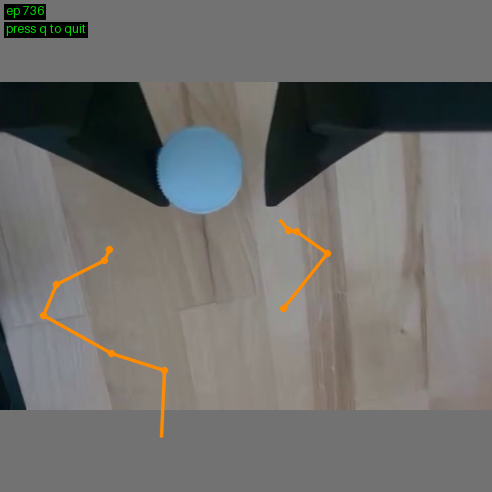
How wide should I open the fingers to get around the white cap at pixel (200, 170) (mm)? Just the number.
25
